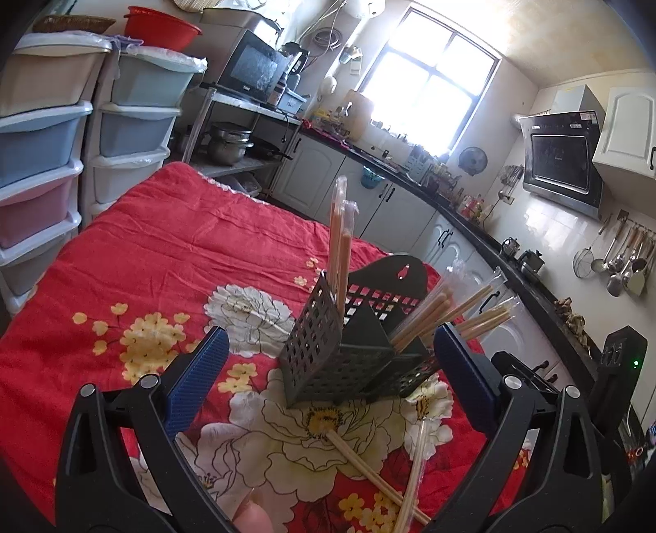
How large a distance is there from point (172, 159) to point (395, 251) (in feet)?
5.614

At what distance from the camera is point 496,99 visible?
176.7cm

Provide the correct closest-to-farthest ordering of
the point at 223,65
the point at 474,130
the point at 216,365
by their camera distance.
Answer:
the point at 216,365 → the point at 223,65 → the point at 474,130

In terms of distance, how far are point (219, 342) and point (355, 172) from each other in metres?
1.878

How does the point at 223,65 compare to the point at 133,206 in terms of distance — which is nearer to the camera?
the point at 133,206

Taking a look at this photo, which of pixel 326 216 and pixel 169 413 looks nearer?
pixel 169 413

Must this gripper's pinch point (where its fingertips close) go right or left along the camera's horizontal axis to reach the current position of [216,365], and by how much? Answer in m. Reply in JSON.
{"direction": "left", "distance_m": 0.047}

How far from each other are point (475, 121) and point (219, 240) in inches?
103.92

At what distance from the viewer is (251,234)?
1.430 ft

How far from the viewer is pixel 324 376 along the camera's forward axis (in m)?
0.197

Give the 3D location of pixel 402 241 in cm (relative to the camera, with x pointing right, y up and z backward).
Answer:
(60.9, 16.3, -198.2)

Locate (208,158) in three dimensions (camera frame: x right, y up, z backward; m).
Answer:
(-0.609, 0.527, -1.113)

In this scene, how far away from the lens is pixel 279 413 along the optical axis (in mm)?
200

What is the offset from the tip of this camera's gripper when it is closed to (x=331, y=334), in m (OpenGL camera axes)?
(0.004, -0.019, -0.052)

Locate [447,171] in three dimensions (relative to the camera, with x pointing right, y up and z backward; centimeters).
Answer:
(113.3, 84.6, -210.1)

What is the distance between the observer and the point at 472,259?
1.087 meters

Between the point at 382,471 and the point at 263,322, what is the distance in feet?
0.707

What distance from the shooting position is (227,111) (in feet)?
4.474

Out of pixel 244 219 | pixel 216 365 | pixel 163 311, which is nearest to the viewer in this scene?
pixel 216 365

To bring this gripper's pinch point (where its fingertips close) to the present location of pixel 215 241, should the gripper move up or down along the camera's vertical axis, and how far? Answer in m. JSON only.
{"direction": "up", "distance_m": 0.065}

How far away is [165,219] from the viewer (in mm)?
339

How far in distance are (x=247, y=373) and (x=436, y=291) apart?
19.0 cm

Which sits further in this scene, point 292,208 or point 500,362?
point 292,208

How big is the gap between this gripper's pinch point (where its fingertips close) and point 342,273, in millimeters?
51

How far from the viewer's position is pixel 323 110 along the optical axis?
2061mm

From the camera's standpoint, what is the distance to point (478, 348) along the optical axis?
1.585 feet

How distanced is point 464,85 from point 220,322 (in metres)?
2.904
